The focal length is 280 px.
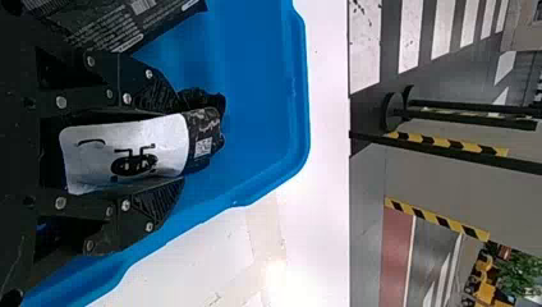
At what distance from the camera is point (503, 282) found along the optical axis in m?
8.278

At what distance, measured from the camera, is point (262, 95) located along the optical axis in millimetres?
225

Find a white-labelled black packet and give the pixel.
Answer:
(128, 154)

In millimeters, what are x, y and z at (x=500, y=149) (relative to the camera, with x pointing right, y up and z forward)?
(1549, 23, 1851)

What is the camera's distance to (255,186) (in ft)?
0.662

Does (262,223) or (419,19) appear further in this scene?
(419,19)

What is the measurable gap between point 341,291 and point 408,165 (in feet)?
6.682

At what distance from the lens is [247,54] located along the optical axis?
219 mm

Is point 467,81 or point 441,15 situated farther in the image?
point 467,81

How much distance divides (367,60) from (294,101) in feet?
6.115

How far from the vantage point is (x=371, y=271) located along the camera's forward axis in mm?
2751

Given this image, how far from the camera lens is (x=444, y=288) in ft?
18.604

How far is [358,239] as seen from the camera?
236.9cm

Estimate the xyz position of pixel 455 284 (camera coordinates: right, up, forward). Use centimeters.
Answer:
(446.4, -320.7, 663.2)

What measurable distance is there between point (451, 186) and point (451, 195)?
76mm

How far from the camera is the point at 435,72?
284.1cm

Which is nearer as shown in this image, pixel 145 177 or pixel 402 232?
pixel 145 177

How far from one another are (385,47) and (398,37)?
0.719 ft
